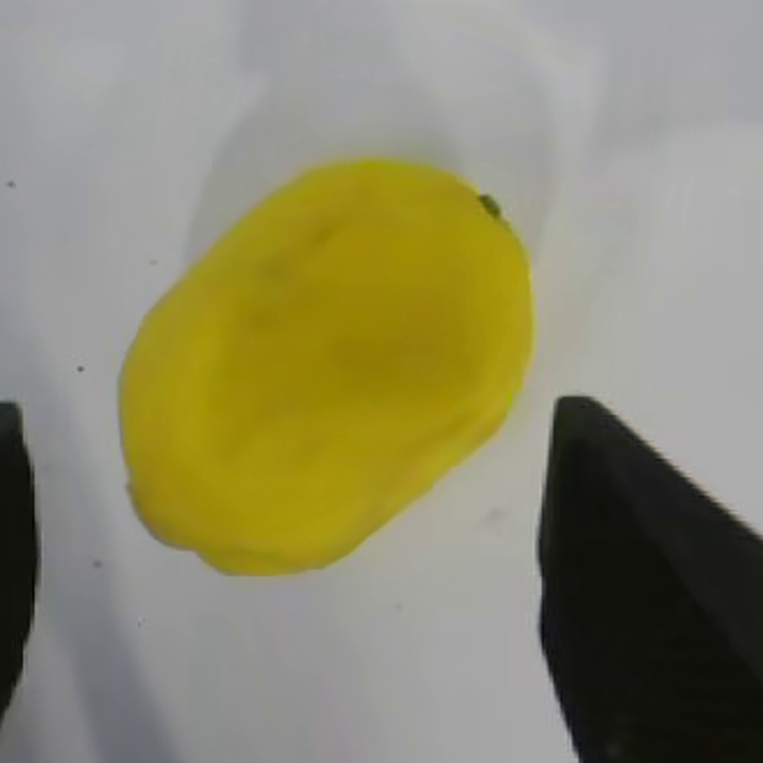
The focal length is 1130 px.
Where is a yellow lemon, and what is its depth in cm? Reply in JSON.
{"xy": [340, 351], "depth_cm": 15.0}
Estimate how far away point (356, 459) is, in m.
0.15
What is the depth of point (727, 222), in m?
0.17
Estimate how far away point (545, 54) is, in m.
0.18
